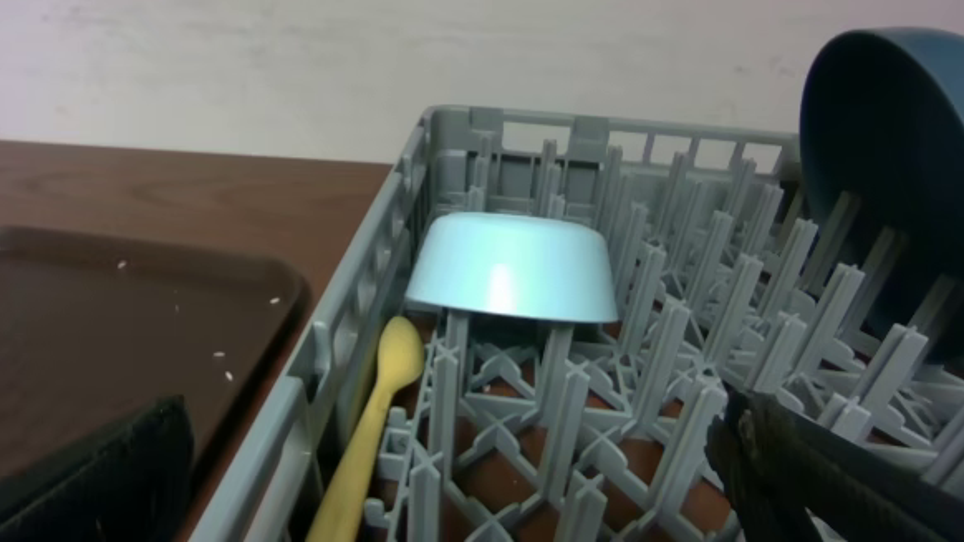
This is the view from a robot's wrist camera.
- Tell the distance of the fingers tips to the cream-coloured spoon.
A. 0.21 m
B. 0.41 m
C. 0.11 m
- A
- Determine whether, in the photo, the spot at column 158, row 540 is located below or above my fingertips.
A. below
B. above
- A
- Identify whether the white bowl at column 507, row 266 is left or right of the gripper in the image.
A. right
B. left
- A
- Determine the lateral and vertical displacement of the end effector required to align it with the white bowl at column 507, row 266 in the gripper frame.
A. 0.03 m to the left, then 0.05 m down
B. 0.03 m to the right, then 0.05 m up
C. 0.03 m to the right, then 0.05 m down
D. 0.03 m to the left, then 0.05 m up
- C
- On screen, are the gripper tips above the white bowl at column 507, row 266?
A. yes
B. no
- B
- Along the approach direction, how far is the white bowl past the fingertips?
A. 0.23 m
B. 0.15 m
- B
